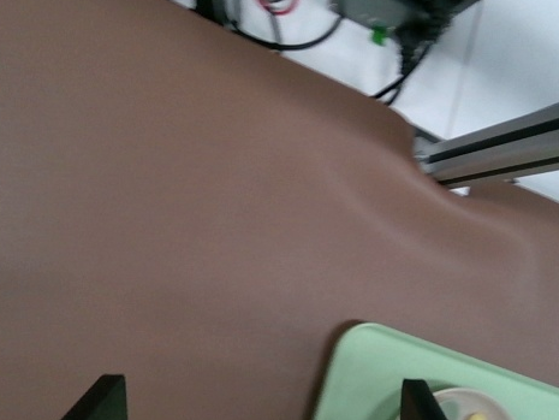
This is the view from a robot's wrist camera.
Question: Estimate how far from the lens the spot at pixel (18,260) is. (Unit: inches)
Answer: 14.1

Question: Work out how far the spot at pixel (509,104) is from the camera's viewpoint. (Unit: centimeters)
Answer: 55.9

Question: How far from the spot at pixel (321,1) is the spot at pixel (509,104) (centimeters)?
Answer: 26.2

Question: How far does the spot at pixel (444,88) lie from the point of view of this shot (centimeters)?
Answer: 52.6

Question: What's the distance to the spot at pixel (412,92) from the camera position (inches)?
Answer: 20.1

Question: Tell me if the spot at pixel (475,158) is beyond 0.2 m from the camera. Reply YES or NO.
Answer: YES

